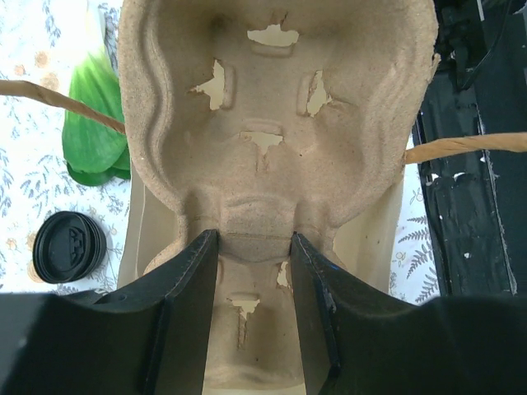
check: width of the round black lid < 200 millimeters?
Yes
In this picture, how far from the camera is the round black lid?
416 millimeters
